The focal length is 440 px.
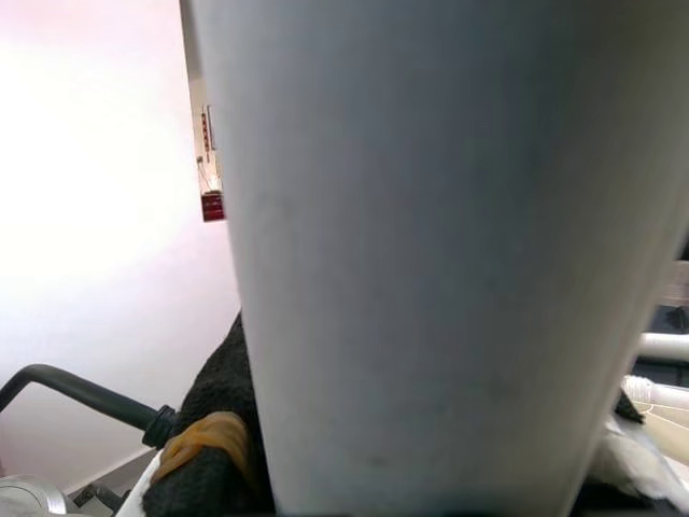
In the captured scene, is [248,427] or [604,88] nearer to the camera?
[604,88]

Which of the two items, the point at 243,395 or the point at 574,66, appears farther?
the point at 243,395

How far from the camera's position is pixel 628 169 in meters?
0.05

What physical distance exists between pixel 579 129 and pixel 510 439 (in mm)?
42

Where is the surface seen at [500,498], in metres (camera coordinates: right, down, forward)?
(0.023, 0.037, 0.065)

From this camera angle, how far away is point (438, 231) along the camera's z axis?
0.05m

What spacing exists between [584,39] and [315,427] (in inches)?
2.39

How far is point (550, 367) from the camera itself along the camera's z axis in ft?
0.19

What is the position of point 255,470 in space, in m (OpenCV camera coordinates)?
(-0.015, 0.035, 0.070)

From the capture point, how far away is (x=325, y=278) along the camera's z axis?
56 mm

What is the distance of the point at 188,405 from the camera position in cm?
7.2

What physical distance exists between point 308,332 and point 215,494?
2.9 cm

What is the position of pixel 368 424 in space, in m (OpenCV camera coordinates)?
(0.003, 0.024, 0.061)

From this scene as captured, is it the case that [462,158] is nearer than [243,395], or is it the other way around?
[462,158]

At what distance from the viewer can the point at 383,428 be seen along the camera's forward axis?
0.06m

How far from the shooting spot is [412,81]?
0.160 ft

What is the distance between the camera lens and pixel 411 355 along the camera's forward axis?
2.21 inches

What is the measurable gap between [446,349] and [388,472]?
2.3 centimetres

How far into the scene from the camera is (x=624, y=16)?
48 millimetres

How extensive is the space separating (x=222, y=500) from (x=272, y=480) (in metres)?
0.01
